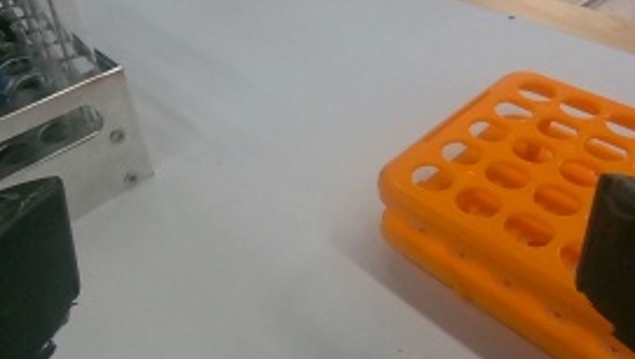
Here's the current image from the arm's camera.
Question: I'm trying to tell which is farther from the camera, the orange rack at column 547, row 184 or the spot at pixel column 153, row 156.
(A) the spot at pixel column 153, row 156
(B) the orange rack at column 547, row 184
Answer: (A)

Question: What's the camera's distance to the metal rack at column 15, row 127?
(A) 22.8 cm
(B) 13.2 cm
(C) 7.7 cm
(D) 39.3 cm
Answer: (A)

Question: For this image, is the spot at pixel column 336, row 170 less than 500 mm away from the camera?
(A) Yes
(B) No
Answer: (A)

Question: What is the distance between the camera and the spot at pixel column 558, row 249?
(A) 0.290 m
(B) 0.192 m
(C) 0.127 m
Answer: (B)

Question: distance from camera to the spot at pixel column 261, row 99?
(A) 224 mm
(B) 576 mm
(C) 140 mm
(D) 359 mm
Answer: (D)

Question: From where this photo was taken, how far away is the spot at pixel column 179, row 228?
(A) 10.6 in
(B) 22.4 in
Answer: (A)

